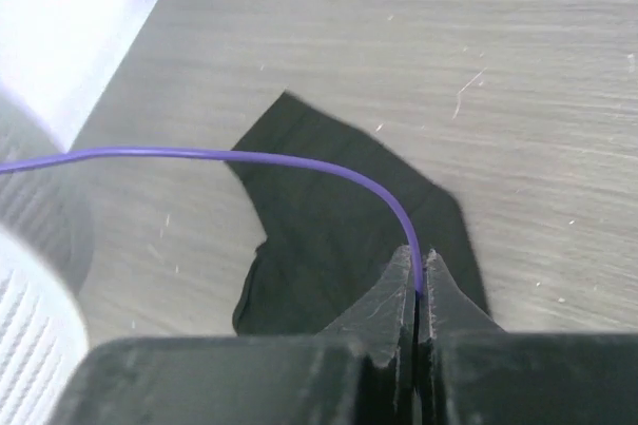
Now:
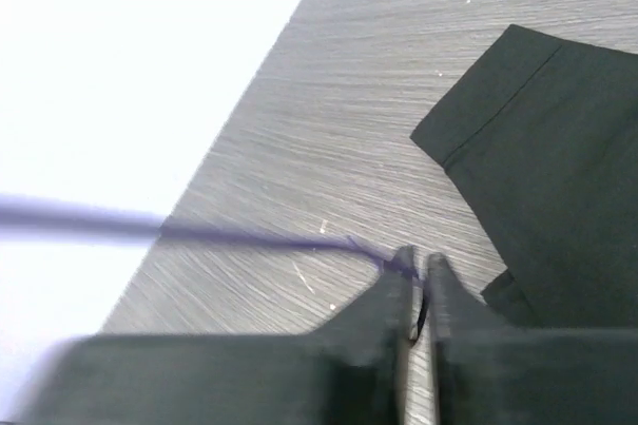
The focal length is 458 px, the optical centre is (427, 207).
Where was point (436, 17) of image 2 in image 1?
[242, 74]
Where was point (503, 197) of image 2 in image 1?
[271, 199]
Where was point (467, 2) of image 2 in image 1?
[262, 67]
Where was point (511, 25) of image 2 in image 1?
[285, 90]
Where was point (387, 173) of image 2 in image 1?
[209, 182]
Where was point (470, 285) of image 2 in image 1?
[255, 247]
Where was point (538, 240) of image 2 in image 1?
[284, 222]
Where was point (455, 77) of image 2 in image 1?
[252, 121]
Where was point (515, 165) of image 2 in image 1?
[279, 181]
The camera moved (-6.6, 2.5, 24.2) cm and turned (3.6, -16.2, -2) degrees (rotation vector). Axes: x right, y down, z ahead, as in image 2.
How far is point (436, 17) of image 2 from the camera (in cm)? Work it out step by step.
Same point in image 1: (242, 74)
Lens distortion: small
With the camera's turn undone = (242, 74) rotated by (-3.6, 16.2, 2) degrees = (386, 109)
Parallax in y = 109 − 17 = 92 px
Pixels from centre = 109 − 207 = -98 px
Depth = (focal length × move down − pixels from centre × move ahead) ÷ parallax = (458 × 2.5 − (-98) × 24.2) ÷ 92 = (1145 − (-2371.6)) ÷ 92 = 3516.6 ÷ 92 = 38.2 cm
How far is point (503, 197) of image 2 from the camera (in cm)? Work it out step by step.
Same point in image 1: (271, 199)
Lens distortion: small
With the camera's turn undone = (271, 199) rotated by (-3.6, 16.2, 2) degrees = (406, 225)
Parallax in x = 406 − 503 = -97 px
Pixels from centre = 406 − 427 = -21 px
Depth = (focal length × move right − pixels from centre × move ahead) ÷ parallax = (458 × (-6.6) − (-21) × 24.2) ÷ (-97) = (-3022.8 − (-508.2)) ÷ (-97) = -2514.6 ÷ (-97) = 25.9 cm
